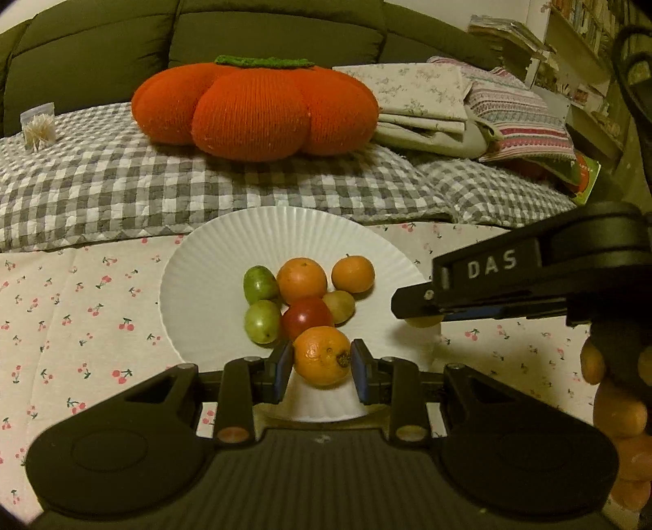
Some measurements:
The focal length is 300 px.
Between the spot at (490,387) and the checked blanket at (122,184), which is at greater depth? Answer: I think the checked blanket at (122,184).
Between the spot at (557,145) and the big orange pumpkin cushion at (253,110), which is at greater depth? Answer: I think the spot at (557,145).
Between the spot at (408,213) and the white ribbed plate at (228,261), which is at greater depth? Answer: I think the spot at (408,213).
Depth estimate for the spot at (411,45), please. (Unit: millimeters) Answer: Around 708 mm.
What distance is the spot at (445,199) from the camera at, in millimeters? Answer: The spot at (445,199) sits about 404 mm away.
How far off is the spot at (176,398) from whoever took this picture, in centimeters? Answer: Close to 7.1 cm.
